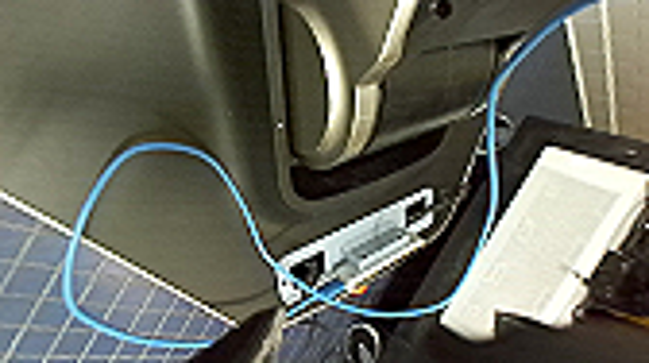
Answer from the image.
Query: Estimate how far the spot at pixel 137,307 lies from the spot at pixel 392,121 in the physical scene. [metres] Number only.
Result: 0.591
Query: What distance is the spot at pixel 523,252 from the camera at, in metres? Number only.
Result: 0.830
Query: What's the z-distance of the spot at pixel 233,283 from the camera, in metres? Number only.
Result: 0.291
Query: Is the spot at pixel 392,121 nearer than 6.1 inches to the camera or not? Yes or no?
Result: no
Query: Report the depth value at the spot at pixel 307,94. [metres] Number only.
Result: 0.217
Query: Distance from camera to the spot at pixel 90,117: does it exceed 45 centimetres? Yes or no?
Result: no
